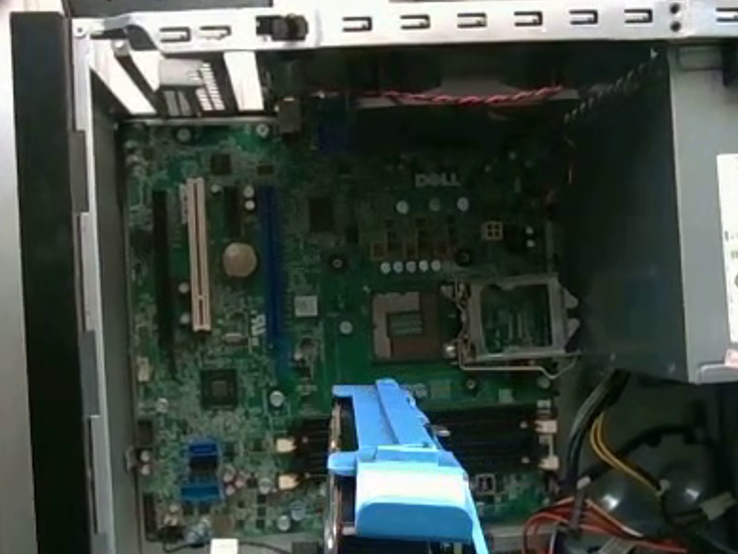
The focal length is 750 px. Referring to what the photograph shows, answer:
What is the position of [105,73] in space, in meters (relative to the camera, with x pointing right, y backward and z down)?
(-0.125, -0.351, -0.097)

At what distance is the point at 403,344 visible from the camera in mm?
437

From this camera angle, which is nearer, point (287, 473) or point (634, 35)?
point (634, 35)

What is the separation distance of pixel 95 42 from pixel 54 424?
0.167 m

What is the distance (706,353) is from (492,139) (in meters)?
0.179

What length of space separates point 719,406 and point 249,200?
31.3 centimetres

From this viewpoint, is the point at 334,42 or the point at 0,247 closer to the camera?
the point at 334,42

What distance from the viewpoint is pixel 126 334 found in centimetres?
42.3

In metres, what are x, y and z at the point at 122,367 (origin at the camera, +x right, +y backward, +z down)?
(-0.138, -0.414, 0.050)

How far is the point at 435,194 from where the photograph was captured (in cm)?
44.3

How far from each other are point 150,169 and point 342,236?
11.6 centimetres

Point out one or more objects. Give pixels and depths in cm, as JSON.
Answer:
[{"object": "disk", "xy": [403, 477], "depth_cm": 12.5}]

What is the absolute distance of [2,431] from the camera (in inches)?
17.10

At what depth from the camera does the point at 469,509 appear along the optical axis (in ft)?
0.385

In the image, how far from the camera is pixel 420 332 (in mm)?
439

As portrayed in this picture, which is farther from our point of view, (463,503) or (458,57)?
(458,57)

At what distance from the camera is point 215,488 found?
42.4 cm

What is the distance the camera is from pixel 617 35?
29.3 centimetres
